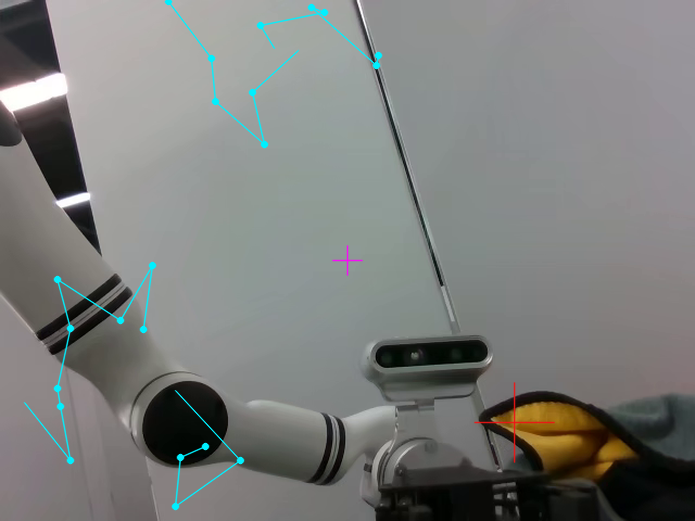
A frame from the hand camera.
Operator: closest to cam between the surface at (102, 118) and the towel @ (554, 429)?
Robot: The towel @ (554, 429).
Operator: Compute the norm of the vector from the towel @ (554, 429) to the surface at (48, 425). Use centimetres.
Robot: 85.6cm.
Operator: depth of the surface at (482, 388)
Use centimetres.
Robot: 65.5cm.
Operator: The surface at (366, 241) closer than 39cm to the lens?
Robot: No.
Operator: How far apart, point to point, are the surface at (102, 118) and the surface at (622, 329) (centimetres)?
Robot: 59.8cm.
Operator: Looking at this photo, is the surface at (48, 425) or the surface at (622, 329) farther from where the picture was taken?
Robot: The surface at (48, 425).
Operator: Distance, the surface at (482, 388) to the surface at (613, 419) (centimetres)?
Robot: 18.6cm.
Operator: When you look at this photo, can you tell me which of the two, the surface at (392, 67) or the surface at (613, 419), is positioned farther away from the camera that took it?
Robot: The surface at (392, 67).
